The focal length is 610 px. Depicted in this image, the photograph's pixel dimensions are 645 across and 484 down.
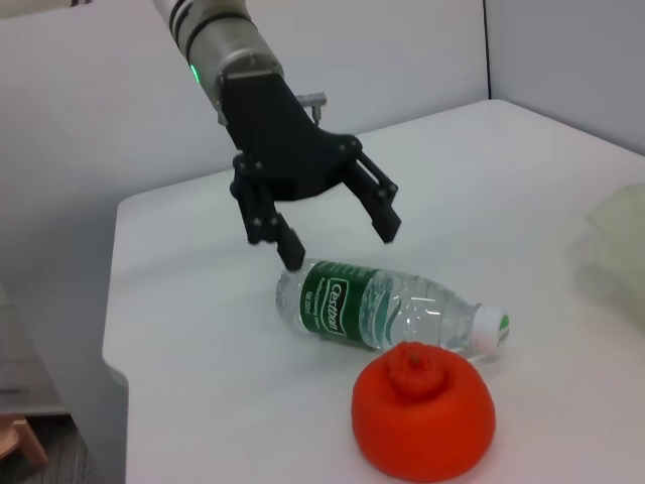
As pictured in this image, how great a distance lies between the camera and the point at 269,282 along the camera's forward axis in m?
0.595

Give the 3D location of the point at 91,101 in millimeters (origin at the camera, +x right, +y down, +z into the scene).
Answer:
(-319, -191, 827)

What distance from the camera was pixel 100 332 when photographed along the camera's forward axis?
37.92 inches

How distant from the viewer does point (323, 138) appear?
15.97 inches

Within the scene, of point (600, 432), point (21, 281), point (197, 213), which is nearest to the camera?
point (600, 432)

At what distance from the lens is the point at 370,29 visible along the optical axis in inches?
35.30

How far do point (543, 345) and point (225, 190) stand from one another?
20.28 inches

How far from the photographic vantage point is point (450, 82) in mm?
965

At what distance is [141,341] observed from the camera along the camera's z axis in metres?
0.545

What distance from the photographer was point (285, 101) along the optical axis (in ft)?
1.351

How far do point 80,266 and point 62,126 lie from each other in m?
0.210

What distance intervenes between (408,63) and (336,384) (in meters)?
0.628

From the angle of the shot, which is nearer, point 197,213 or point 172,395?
point 172,395

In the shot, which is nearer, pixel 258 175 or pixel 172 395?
pixel 258 175

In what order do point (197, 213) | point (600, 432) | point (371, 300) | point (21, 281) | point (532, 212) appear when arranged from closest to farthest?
point (600, 432)
point (371, 300)
point (532, 212)
point (197, 213)
point (21, 281)

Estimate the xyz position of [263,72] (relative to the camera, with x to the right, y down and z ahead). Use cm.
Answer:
(-4.5, -11.8, 42.1)

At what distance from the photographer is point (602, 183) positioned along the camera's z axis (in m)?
0.650

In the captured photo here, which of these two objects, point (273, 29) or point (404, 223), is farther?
point (273, 29)

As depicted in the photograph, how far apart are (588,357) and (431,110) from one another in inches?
24.59

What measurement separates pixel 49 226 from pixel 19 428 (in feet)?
2.592

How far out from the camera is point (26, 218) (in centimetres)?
86.4

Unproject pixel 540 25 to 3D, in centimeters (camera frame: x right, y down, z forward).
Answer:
(27.8, -28.7, 81.1)

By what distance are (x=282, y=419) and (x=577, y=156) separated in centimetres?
49.1
